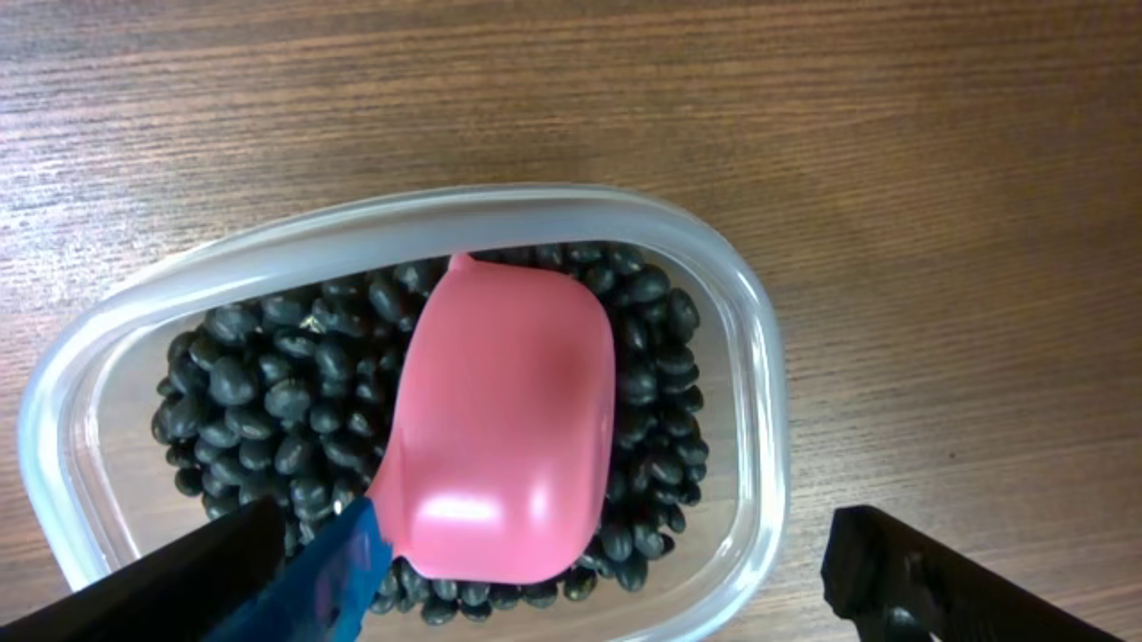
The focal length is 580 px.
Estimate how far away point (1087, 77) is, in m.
0.196
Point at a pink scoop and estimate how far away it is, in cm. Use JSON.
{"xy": [489, 487], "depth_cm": 11.6}
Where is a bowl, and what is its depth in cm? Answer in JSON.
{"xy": [113, 510], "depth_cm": 12.5}
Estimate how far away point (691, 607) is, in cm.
14.5
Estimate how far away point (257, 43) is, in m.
0.163
